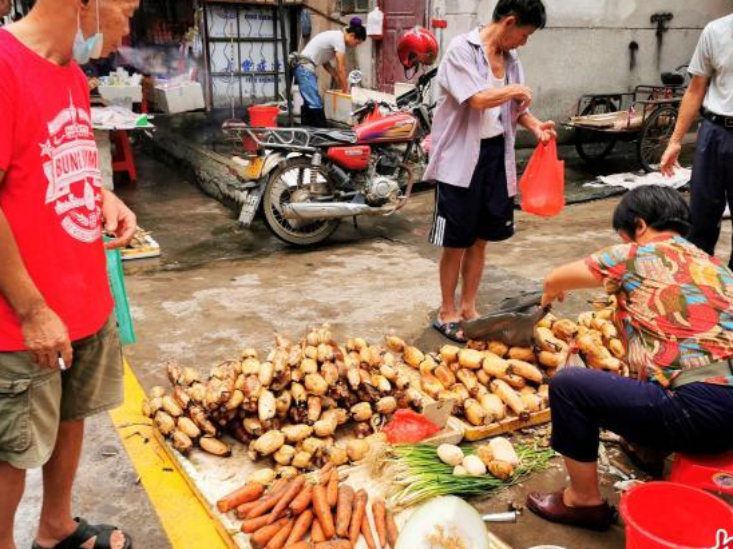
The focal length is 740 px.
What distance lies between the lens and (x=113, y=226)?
9.57ft

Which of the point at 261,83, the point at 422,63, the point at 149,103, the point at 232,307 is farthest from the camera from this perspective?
the point at 261,83

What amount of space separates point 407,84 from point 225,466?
8.45 metres

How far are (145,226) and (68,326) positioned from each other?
591 cm

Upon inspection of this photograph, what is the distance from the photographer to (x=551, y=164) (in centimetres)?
495

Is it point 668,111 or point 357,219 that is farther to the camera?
point 668,111

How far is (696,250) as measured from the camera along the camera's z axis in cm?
275

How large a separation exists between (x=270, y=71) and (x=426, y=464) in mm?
13284

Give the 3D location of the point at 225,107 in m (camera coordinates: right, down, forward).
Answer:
(-2.70, -3.21, 14.39)

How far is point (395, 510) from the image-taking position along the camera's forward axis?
3.13m

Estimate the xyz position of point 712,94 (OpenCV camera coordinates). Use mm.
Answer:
(2204, -1152, 4628)

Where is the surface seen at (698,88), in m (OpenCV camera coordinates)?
(2.18, -1.22, 4.76)

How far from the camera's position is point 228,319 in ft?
17.6

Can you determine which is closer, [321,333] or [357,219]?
[321,333]

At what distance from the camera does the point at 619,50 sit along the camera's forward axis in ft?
36.3

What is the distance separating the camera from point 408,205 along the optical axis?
29.8ft

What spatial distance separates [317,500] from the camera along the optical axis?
3.05m

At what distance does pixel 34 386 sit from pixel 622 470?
2614 millimetres

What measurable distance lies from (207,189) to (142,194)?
2.81 ft

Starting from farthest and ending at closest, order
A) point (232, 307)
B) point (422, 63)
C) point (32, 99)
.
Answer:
point (422, 63) > point (232, 307) > point (32, 99)

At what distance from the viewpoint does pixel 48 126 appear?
7.72 ft

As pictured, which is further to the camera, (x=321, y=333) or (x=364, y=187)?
(x=364, y=187)

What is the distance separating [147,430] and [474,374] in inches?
70.2
